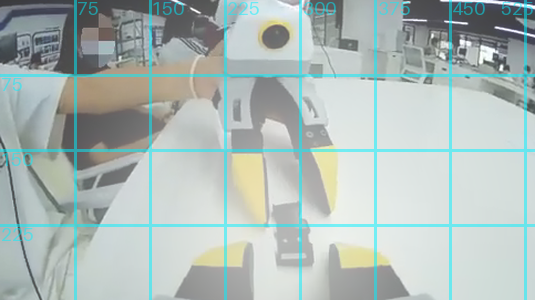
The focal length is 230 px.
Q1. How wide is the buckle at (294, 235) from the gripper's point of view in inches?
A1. About 0.8 in.

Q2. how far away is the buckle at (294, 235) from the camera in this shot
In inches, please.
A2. About 5.2 in.

